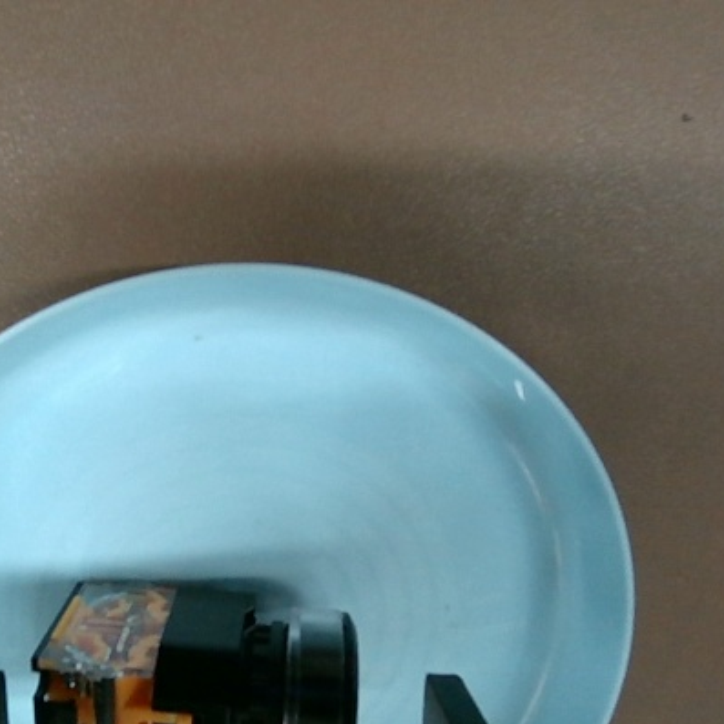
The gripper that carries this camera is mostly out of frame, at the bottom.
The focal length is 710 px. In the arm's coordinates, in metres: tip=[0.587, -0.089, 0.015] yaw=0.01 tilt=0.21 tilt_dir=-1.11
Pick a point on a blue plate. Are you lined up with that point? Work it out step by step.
Blue plate: at (217, 420)
Where the gripper would land: (215, 712)
Gap right in the picture ≈ 0.004 m
Gap up in the picture ≈ 0.066 m
Picture right, in the arm's axes = (cos(yaw), sin(yaw)) = (cos(0.01), sin(0.01)) = (1.000, 0.010)
Picture up, in the arm's axes = (-sin(yaw), cos(yaw)) = (-0.010, 1.000)
Move = gap right × picture right + gap up × picture up = 0.004 × (1.000, 0.010) + 0.066 × (-0.010, 1.000) = (0.003, 0.066) m
New position = tip + move = (0.587, -0.089) + (0.003, 0.066) = (0.590, -0.023) m
Distance to move = √(0.003² + 0.066²) = 0.066 m
Lined up (within 0.02 m)? 0.066 ≥ 0.02, so no
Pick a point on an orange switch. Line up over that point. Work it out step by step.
Orange switch: at (190, 679)
Where the gripper would land: (215, 712)
Gap right in the picture ≈ -0.005 m
Gap up in the picture ≈ 0.019 m
Picture right, in the arm's axes = (cos(yaw), sin(yaw)) = (cos(0.01), sin(0.01)) = (1.000, 0.010)
Picture up, in the arm's axes = (-sin(yaw), cos(yaw)) = (-0.010, 1.000)
Move = gap right × picture right + gap up × picture up = -0.005 × (1.000, 0.010) + 0.019 × (-0.010, 1.000) = (-0.005, 0.019) m
New position = tip + move = (0.587, -0.089) + (-0.005, 0.019) = (0.582, -0.070) m
Distance to move = √((-0.005)² + 0.019²) = 0.01965 m
Lined up before moving (within 0.02 m)? 0.01965 < 0.02, so yes
